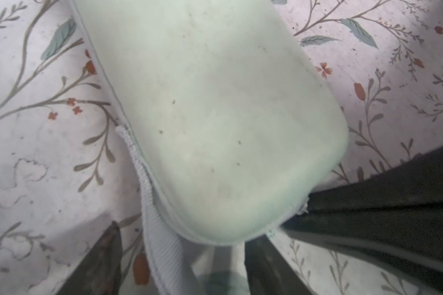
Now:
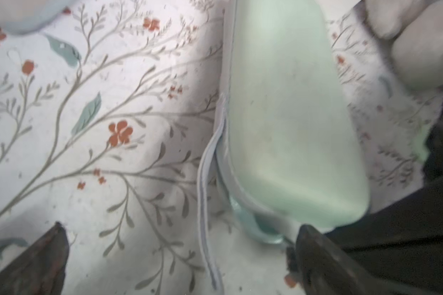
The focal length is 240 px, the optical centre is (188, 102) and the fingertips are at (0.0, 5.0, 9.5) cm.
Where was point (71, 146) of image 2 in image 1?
[41, 73]
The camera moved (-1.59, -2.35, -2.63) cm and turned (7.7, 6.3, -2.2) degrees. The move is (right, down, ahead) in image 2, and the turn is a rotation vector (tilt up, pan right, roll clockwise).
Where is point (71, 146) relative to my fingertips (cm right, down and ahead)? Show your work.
Same point in image 1: (41, 73)
Lens distortion: small
With the camera's turn undone = (41, 73) rotated by (-7.7, -6.3, 2.2) degrees = (4, 98)
Parallax in x = 4 - 71 = -67 px
Pixels from centre = 4 - 188 = -184 px
Depth = (focal length * move right - pixels from centre * move ahead) / parallax = (240 * (-1.59) - (-184) * (-2.63)) / (-67) = (-381.6 - 483.92) / (-67) = -865.52 / (-67) = 12.9 cm
Right of the camera ≈ -6.3 cm
Down from the camera ≈ 2.2 cm
Offset = (right, down, depth) - fingertips = (-6.3, 2.2, 12.9) - (0.0, 5.0, 9.5) = (-6.3, -2.8, 3.4) cm
Between the fingers? no
